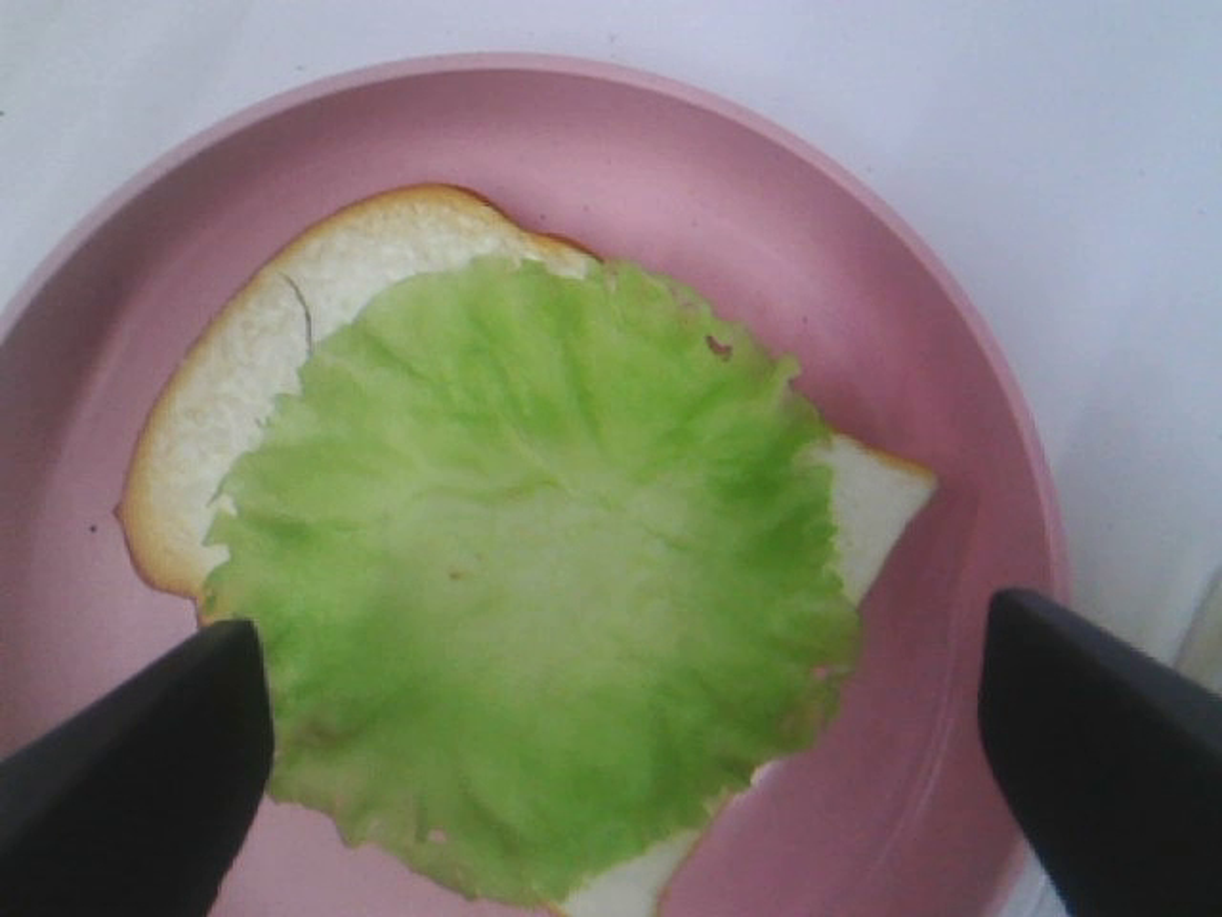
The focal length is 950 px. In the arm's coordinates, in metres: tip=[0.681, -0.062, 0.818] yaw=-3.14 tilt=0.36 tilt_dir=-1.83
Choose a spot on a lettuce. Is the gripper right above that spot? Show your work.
Lettuce: pixel (527, 533)
Spot straight below the gripper: (574, 588)
Offset right in the picture ≈ -0.008 m
Offset up in the picture ≈ 0.009 m
Picture right, in the arm's axes = (cos(yaw), sin(yaw)) = (cos(-3.14), sin(-3.14)) = (-1.000, -0.002)
Picture up, in the arm's axes = (-sin(yaw), cos(yaw)) = (0.002, -1.000)
Move = offset right × picture right + offset up × picture up = -0.008 × (-1.000, -0.002) + 0.009 × (0.002, -1.000) = (0.008, -0.009) m
Target = tip + move = (0.681, -0.062) + (0.008, -0.009) = (0.689, -0.071) m
Length of the move = √(0.008² + (-0.009)²) = 0.012 m
Lined up (within 0.02 m)? 0.012 < 0.02, so yes
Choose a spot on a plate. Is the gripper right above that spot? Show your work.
Plate: pixel (881, 822)
Spot straight below the gripper: (574, 588)
Offset right in the picture ≈ 0.064 m
Offset up in the picture ≈ -0.050 m
Picture right, in the arm's axes = (cos(yaw), sin(yaw)) = (cos(-3.14), sin(-3.14)) = (-1.000, -0.002)
Picture up, in the arm's axes = (-sin(yaw), cos(yaw)) = (0.002, -1.000)
Move = offset right × picture right + offset up × picture up = 0.064 × (-1.000, -0.002) + (-0.050) × (0.002, -1.000) = (-0.064, 0.050) m
Target = tip + move = (0.681, -0.062) + (-0.064, 0.050) = (0.617, -0.012) m
Length of the move = √((-0.064)² + 0.050²) = 0.081 m
Lined up (within 0.02 m)? 0.081 ≥ 0.02, so no
